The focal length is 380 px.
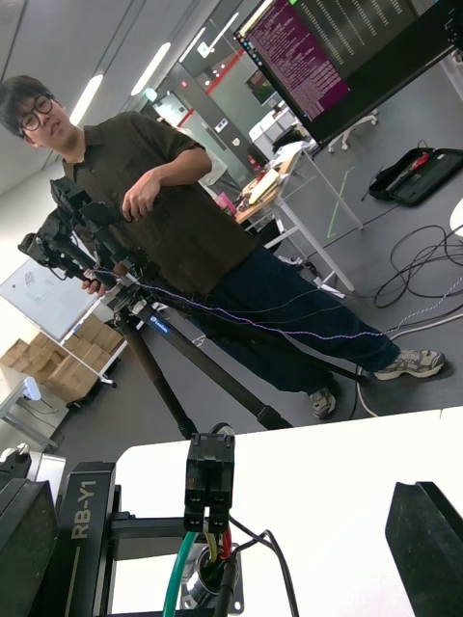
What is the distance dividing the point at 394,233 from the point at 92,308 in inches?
144.76

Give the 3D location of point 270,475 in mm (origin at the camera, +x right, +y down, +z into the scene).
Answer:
(70, 264, 599)

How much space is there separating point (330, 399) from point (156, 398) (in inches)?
78.29

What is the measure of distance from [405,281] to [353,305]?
29.8cm

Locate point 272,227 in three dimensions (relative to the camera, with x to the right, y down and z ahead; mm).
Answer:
(260, -464, 2132)

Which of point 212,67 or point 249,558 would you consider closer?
point 249,558

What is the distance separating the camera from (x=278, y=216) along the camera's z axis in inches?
80.29

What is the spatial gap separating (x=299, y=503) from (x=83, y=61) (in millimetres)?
4777

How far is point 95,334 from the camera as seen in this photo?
16.248ft

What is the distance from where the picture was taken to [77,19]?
341.7cm

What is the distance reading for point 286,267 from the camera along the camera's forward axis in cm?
145.6

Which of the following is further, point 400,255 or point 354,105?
point 400,255

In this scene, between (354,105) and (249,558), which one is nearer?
(249,558)

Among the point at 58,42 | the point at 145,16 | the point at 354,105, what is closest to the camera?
the point at 354,105

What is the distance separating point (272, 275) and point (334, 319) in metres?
0.291

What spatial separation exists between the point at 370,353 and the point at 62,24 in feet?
12.625

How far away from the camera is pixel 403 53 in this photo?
144.9 cm

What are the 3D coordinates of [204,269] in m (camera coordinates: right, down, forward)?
(-0.075, -0.143, 1.357)

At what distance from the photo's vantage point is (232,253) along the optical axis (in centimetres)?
137.3

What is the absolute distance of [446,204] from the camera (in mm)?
2085

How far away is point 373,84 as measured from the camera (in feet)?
5.129

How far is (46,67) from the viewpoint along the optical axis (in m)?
3.601

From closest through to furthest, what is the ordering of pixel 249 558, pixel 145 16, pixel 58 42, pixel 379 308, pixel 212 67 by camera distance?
1. pixel 249 558
2. pixel 379 308
3. pixel 58 42
4. pixel 145 16
5. pixel 212 67
